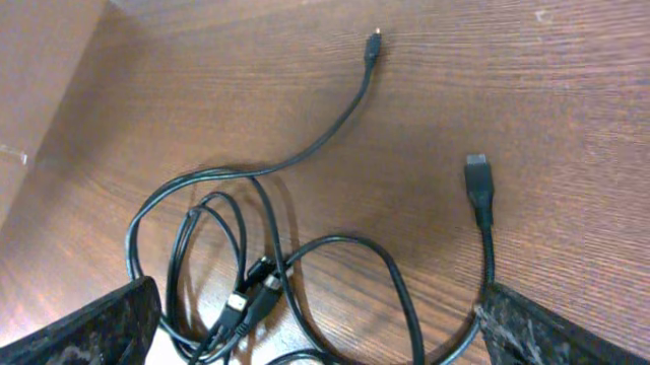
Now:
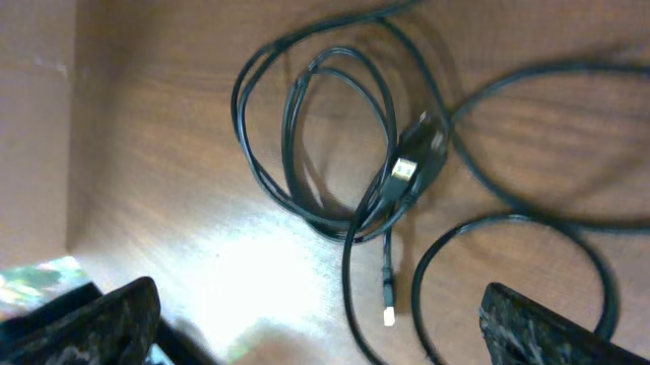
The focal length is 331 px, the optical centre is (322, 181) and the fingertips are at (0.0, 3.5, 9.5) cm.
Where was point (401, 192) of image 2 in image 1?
[235, 321]
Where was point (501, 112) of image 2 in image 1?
[318, 265]
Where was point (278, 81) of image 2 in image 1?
[183, 207]
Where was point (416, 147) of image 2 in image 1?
[252, 285]
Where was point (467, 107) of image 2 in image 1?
[298, 257]
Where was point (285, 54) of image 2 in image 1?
[192, 187]
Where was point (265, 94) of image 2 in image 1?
[172, 215]
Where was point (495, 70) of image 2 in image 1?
[318, 230]
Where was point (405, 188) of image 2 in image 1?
[239, 318]
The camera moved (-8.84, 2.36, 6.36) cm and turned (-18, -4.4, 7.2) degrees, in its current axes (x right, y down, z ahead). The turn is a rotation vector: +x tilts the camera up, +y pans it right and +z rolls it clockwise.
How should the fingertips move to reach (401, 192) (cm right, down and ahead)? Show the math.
In image 1: (235, 321)
Lens distortion: small
Corrected for the turn = (235, 321) rotated by (18, 4.4, -7.2) degrees = (278, 216)
Parallax in x = 278 - 401 = -123 px
Pixels from centre = 278 - 322 = -44 px
Depth = (focal length * move right - pixels from centre * move ahead) / parallax = (331 * (-8.84) - (-44) * 6.36) / (-123) = (-2926.04 - (-279.84)) / (-123) = -2646.2 / (-123) = 21.5 cm
Right of the camera = (x - centre x) * depth / focal length = (401 - 322) * 21.5 / 331 = 5.1 cm
Down from the camera = (y - centre y) * depth / focal length = (192 - 181) * 21.5 / 331 = 0.7 cm
Offset = (right, down, depth) - fingertips = (5.1, 0.7, 21.5) - (0.0, 3.5, 9.5) = (5.1, -2.8, 12.0) cm
Would closing now pinch that exact spot? no
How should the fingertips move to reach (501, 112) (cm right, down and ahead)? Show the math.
In image 1: (318, 265)
Lens distortion: small
Corrected for the turn = (318, 265) rotated by (18, 4.4, -7.2) degrees = (347, 158)
Parallax in x = 347 - 501 = -154 px
Pixels from centre = 347 - 322 = 25 px
Depth = (focal length * move right - pixels from centre * move ahead) / parallax = (331 * (-8.84) - 25 * 6.36) / (-154) = (-2926.04 - 159) / (-154) = -3085.04 / (-154) = 20.0 cm
Right of the camera = (x - centre x) * depth / focal length = (501 - 322) * 20.0 / 331 = 10.8 cm
Down from the camera = (y - centre y) * depth / focal length = (112 - 181) * 20.0 / 331 = -4.2 cm
Offset = (right, down, depth) - fingertips = (10.8, -4.2, 20.0) - (0.0, 3.5, 9.5) = (10.8, -7.7, 10.5) cm
Would closing now pinch that exact spot? no
